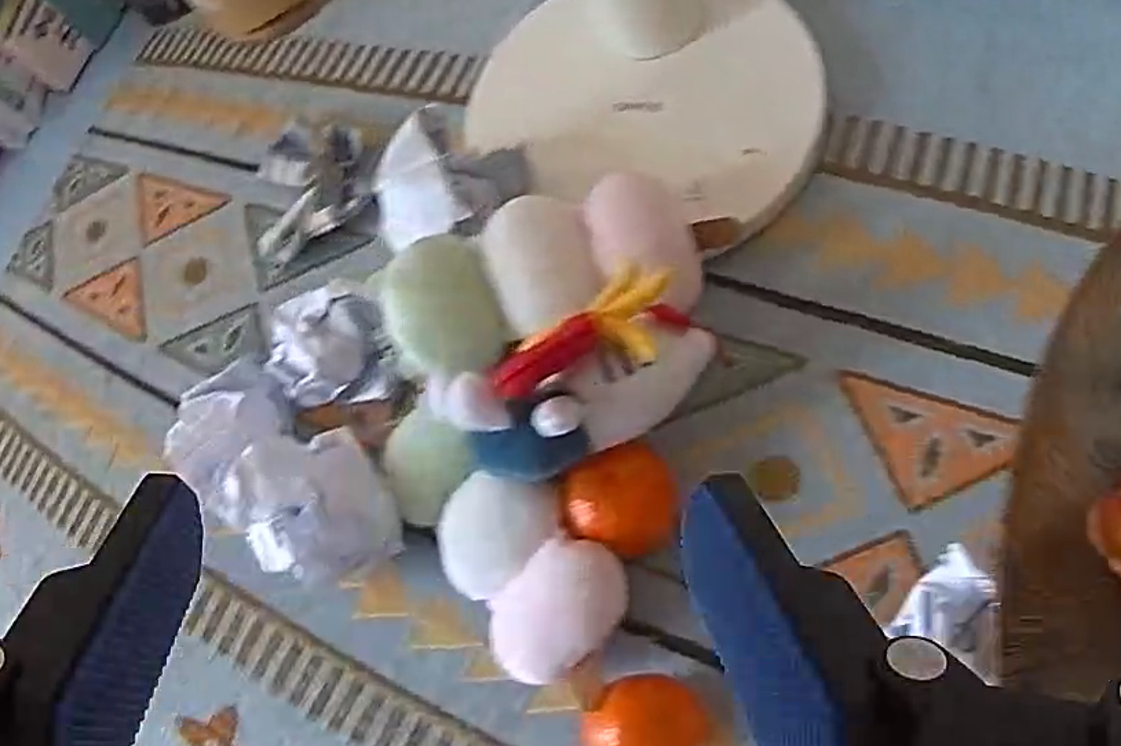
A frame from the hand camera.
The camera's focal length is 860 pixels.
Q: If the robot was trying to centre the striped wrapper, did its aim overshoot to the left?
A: no
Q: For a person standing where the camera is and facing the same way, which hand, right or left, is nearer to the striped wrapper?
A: left
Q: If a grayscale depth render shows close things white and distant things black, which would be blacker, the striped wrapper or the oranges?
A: the striped wrapper
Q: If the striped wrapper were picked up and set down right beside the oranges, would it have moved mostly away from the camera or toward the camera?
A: toward the camera
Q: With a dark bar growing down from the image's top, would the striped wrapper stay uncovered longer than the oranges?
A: no
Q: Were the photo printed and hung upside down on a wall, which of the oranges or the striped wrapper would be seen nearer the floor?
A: the striped wrapper
